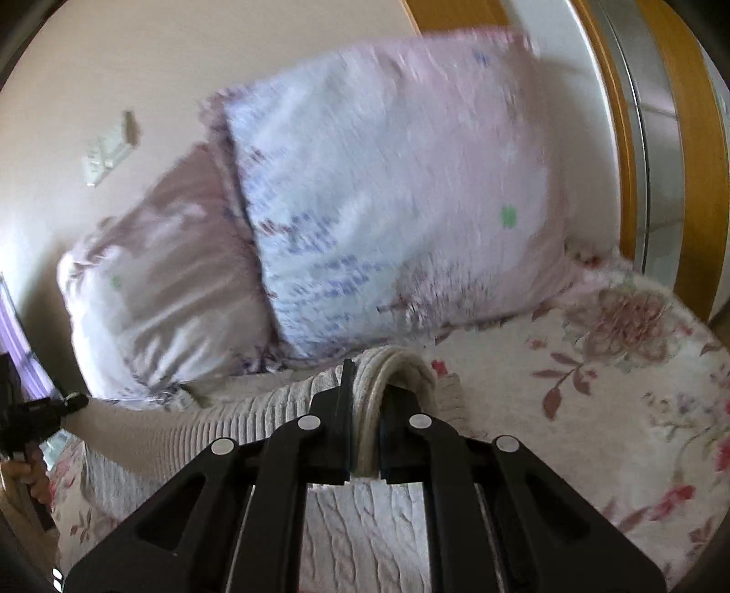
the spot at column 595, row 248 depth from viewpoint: 36.7 centimeters.
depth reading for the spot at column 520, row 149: 24.7 centimeters.
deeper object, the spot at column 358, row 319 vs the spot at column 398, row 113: The spot at column 358, row 319.
